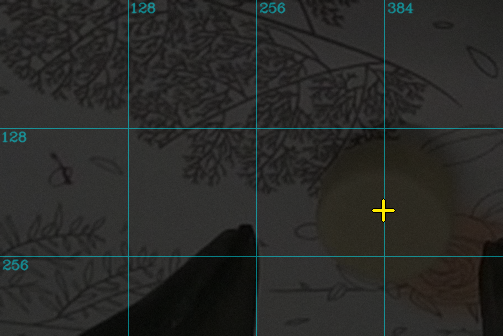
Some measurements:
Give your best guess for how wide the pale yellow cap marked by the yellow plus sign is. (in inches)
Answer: 1.2
